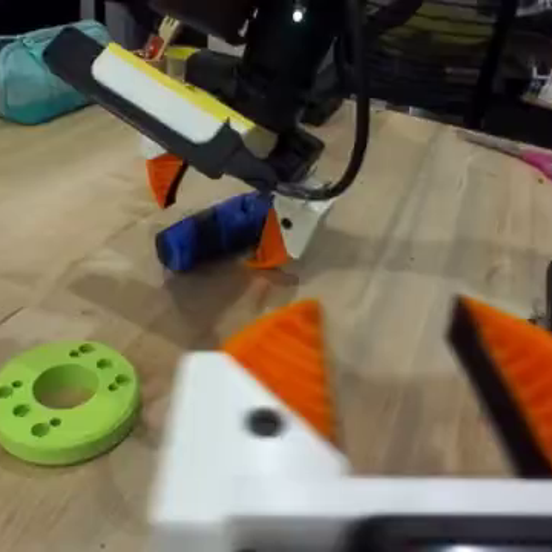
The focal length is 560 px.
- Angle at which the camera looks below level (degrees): 34°
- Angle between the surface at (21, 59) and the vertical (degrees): 41°
